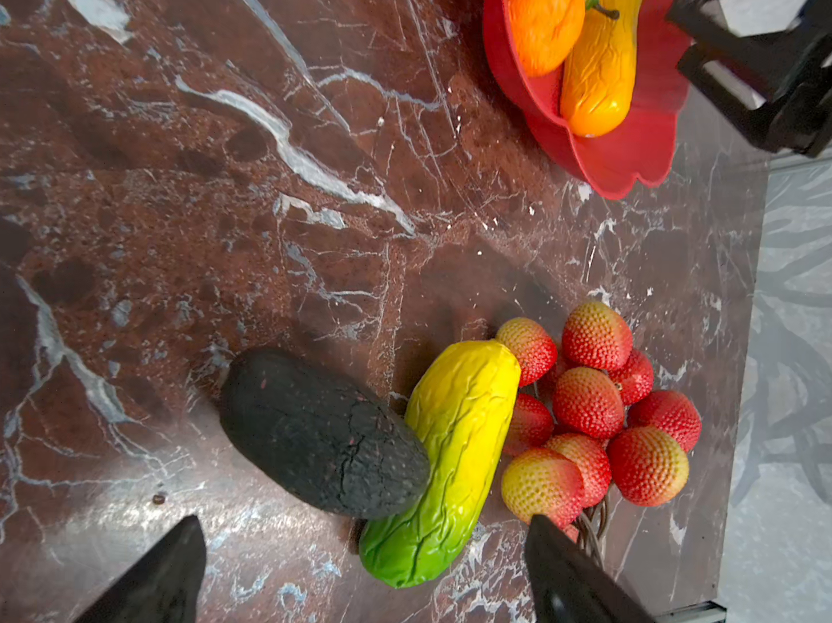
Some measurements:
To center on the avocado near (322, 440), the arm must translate left.
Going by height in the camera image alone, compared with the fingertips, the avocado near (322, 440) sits higher.
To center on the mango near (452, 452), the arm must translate right.
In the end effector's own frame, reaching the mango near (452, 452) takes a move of 4.2 cm right, 4.2 cm down and 7.0 cm forward.
